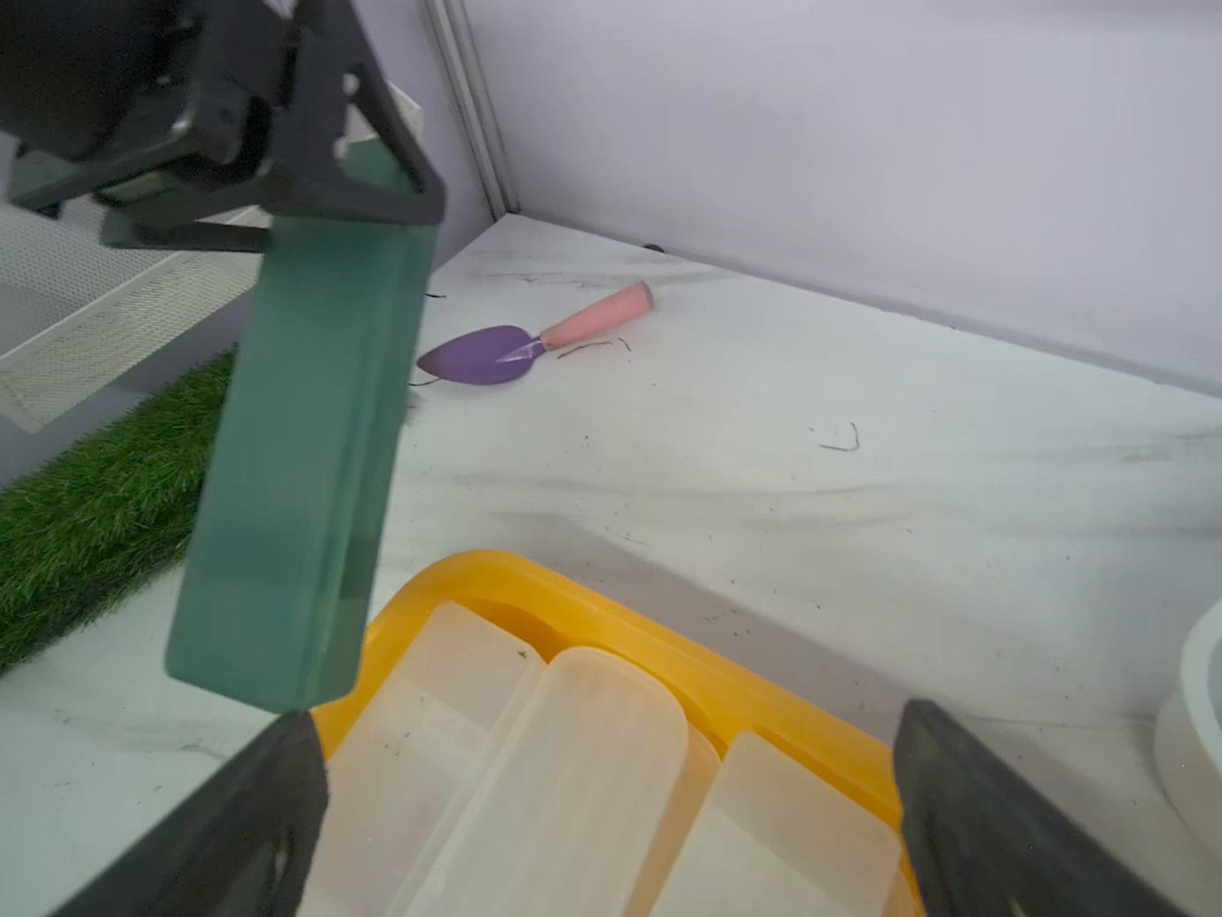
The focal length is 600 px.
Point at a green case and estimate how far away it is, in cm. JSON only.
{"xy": [269, 625], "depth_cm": 20.1}
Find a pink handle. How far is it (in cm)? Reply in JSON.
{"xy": [630, 304], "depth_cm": 50.3}
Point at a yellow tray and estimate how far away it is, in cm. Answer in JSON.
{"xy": [541, 606], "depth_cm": 30.4}
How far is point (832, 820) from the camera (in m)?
0.227
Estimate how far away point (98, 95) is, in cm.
15.2
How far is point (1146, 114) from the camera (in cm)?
34.4
